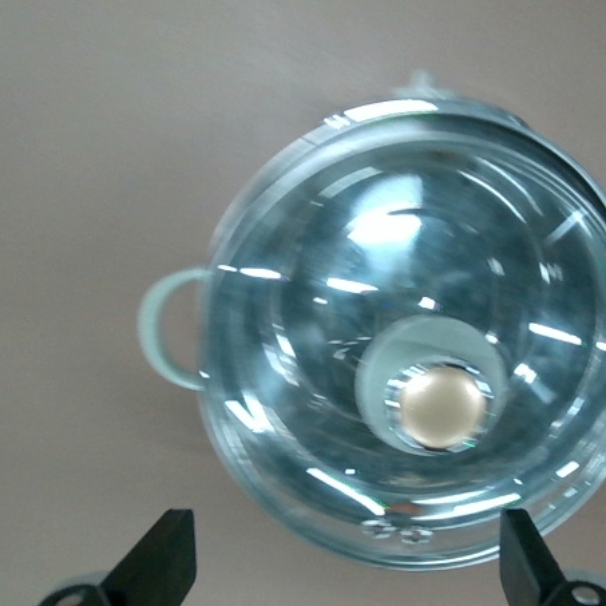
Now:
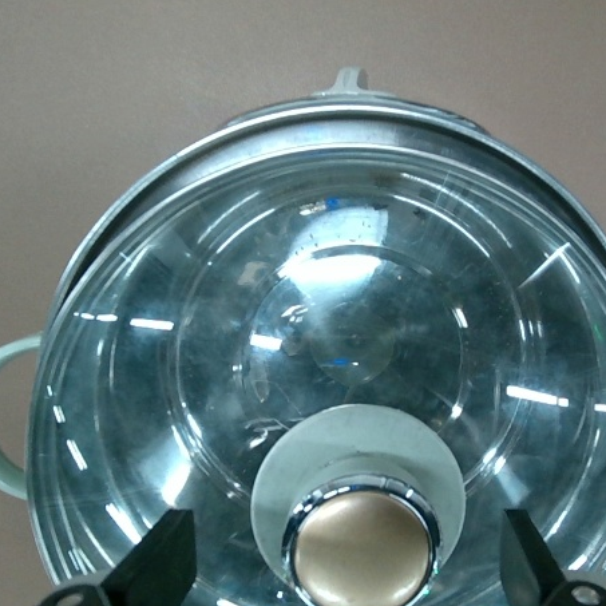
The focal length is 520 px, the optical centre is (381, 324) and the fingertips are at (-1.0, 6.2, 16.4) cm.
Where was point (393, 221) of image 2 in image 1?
[447, 189]
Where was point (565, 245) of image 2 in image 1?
[581, 210]
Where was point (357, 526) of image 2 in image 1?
[439, 389]
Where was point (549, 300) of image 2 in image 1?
[567, 255]
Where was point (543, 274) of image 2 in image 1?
[564, 235]
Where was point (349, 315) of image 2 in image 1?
[411, 262]
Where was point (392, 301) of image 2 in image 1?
[444, 252]
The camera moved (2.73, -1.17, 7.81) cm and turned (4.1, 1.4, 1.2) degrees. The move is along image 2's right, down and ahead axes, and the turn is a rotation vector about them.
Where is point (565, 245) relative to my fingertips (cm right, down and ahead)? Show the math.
Match in image 1: (581, 210)
Lens distortion: small
Without the rotation = (581, 210) rotated by (-4.1, -1.4, -1.2) degrees = (562, 245)
Parallax in x = 562 − 565 = -3 px, too small to triangulate
Depth ≈ 18.4 cm
Right of the camera = (x − centre x) × depth / focal length = (565 − 381) × 18.4 / 520 = 6.5 cm
Down from the camera = (y − centre y) × depth / focal length = (245 − 324) × 18.4 / 520 = -2.8 cm
Offset = (right, down, depth) − fingertips = (6.5, -2.8, 18.4) − (-1.0, 6.2, 16.4) = (7.5, -9.0, 2.0) cm
If I closed now, would that point be between the fingertips? no
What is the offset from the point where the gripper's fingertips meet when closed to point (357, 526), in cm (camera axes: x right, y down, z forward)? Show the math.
Match in image 1: (439, 389)
Lens distortion: small
Without the rotation = (439, 389) rotated by (-4.1, -1.4, -1.2) degrees = (429, 426)
Parallax in y = 426 − 526 = -100 px
Pixels from centre = 426 − 324 = 102 px
Depth = (focal length × move down − pixels from centre × move ahead) / parallax = (520 × (-1.17) − 102 × 7.81) / (-100) = (-608.4 − 796.62) / (-100) = -1405.02 / (-100) = 14.1 cm
Right of the camera = (x − centre x) × depth / focal length = (357 − 381) × 14.1 / 520 = -0.7 cm
Down from the camera = (y − centre y) × depth / focal length = (526 − 324) × 14.1 / 520 = 5.5 cm
Offset = (right, down, depth) − fingertips = (-0.7, 5.5, 14.1) − (-1.0, 6.2, 16.4) = (0.3, -0.7, -2.3) cm
If I closed now, would that point be between the fingertips? yes
